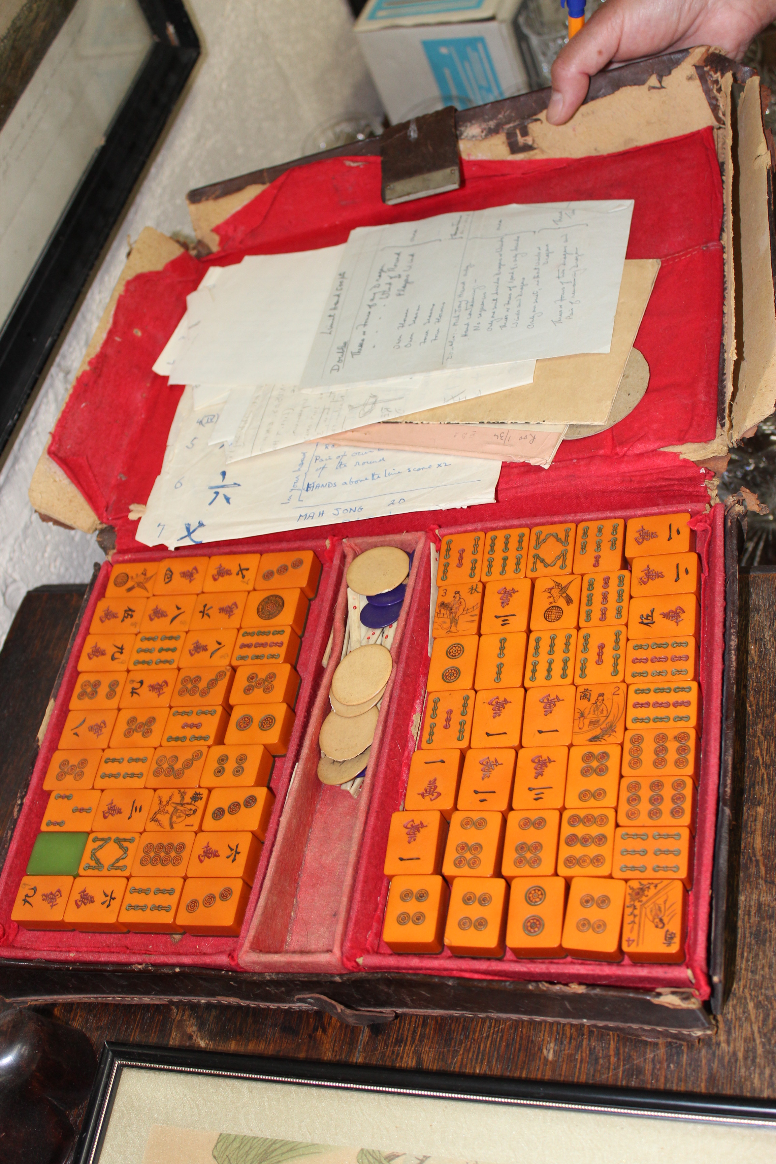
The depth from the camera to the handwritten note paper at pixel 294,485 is 0.616m.
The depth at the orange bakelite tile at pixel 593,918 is 0.471m.
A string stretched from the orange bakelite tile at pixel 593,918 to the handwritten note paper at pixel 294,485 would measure 0.248m.
